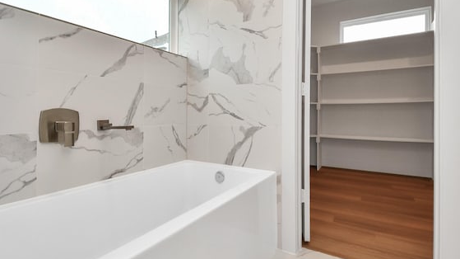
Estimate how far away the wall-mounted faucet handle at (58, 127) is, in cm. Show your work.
Edges: (38, 127), (79, 127)
Actual span ~ 20.7 cm
Span in pixels = 79 - 38 = 41 px
Focal length ~ 230 px
Depth = focal length * actual span / span in pixels = 230 * 20.7 / 41 = 116.1 cm
